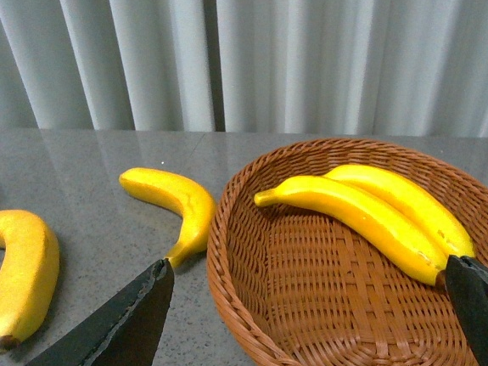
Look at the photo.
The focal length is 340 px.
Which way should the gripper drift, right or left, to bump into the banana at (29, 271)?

left

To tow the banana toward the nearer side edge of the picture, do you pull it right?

no

